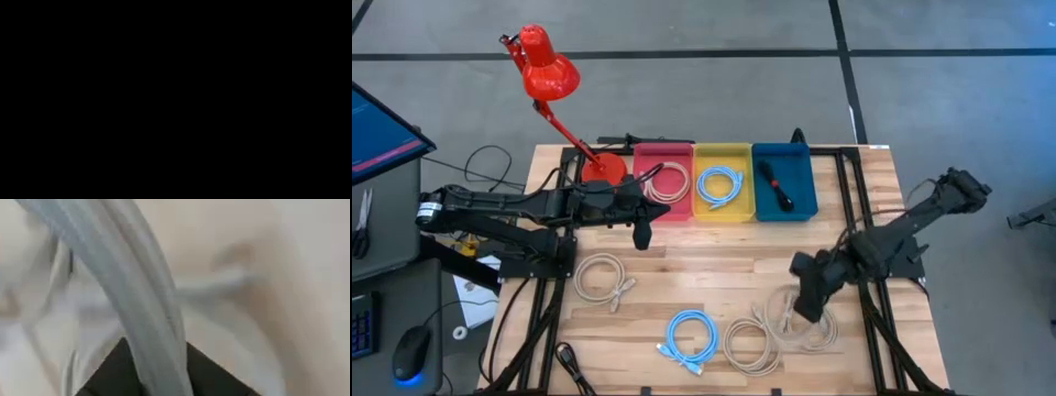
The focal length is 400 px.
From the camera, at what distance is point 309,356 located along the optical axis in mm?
230

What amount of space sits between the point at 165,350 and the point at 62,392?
21.5 cm

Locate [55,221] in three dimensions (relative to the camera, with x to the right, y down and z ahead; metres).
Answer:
(-0.020, -0.013, 0.065)

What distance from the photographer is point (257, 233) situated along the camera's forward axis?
224mm

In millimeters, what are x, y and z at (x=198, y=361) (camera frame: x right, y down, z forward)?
(5, 15, 93)

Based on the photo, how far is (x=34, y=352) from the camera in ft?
0.88

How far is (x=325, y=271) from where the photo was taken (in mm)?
220

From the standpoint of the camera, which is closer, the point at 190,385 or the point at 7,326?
the point at 190,385

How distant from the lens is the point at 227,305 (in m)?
0.23

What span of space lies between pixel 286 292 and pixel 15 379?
192 mm

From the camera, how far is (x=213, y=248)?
23.0cm

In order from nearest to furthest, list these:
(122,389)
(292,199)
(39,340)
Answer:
(122,389) → (292,199) → (39,340)

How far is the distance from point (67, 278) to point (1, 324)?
0.07m

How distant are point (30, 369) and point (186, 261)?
135mm

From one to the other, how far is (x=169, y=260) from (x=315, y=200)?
83mm

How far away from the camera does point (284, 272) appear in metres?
0.22

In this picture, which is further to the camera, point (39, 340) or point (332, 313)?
point (39, 340)

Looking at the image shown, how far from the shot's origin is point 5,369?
27.5 centimetres

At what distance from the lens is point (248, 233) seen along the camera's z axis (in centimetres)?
22.5

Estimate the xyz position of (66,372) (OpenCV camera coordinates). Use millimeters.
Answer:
(-75, 51, 264)

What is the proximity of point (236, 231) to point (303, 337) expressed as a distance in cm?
6.9

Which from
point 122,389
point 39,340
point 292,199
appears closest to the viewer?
point 122,389
